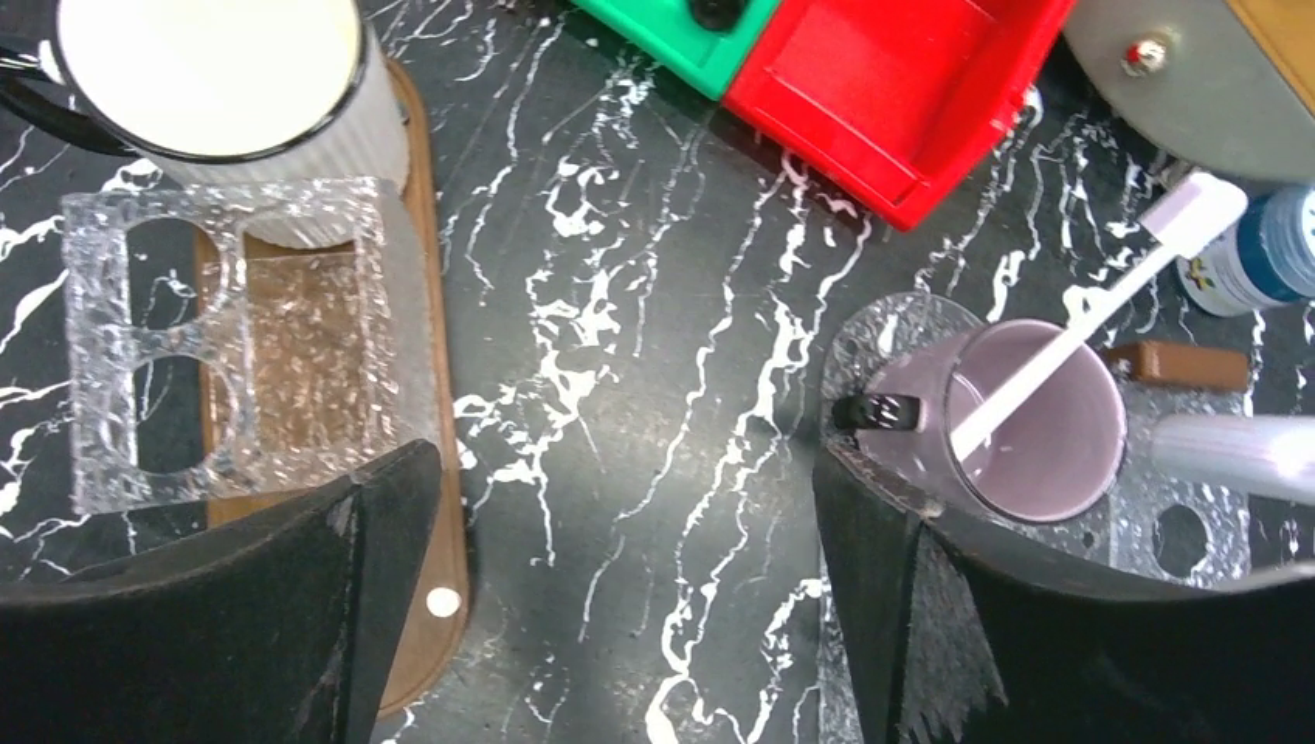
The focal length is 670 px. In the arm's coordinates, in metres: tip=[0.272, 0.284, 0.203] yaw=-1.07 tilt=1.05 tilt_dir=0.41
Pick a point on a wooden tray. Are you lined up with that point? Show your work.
Wooden tray: pixel (431, 634)
Spot straight below the gripper: (581, 480)
Error right in the picture: about -0.063 m
Error up in the picture: about -0.066 m
Picture right, in the arm's axes = (cos(yaw), sin(yaw)) = (cos(-1.07), sin(-1.07)) = (0.480, -0.877)
Picture up, in the arm's axes = (-sin(yaw), cos(yaw)) = (0.877, 0.480)
Move = error right * picture right + error up * picture up = -0.063 * (0.480, -0.877) + (-0.066) * (0.877, 0.480) = (-0.088, 0.024) m
Target = tip + move = (0.272, 0.284) + (-0.088, 0.024) = (0.184, 0.308) m
Length of the move = sqrt((-0.088)^2 + 0.024^2) = 0.091 m
Lined up (within 0.02 m)? 0.091 >= 0.02, so no
